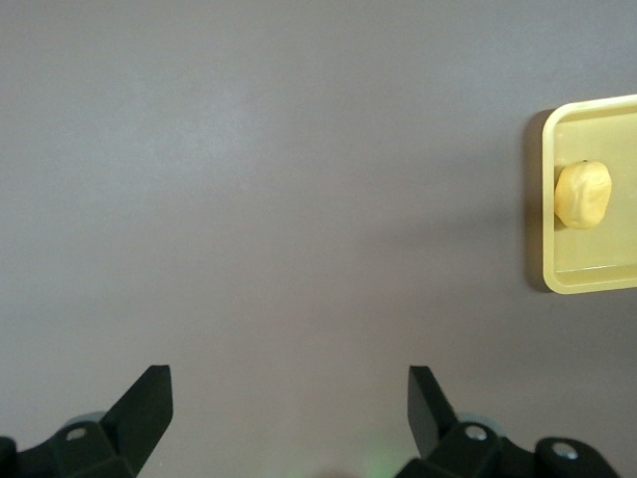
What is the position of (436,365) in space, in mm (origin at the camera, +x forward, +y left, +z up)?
(627, -185, -197)

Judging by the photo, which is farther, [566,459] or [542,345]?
[542,345]

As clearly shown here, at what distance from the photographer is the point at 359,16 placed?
0.525 meters

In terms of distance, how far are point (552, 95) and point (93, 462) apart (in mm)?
621

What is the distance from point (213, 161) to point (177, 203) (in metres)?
0.084

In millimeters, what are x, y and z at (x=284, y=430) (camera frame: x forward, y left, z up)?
(668, 58, -321)

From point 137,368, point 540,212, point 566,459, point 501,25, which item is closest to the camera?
point 566,459

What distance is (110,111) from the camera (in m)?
0.568

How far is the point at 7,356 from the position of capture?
0.666 metres

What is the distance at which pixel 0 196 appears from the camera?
60.2 cm

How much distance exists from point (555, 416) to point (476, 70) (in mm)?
542

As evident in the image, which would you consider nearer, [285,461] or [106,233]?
[106,233]

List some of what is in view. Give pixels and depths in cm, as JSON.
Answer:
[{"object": "tray", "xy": [604, 280], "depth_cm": 56.6}, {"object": "potato", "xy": [582, 193], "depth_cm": 51.3}]

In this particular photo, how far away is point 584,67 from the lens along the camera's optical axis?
52.5 cm

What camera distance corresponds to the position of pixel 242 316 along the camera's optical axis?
2.057 feet

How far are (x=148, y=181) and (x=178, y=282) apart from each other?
0.519 feet

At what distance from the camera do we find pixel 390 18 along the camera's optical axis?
524 mm

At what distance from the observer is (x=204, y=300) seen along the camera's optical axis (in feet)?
2.050
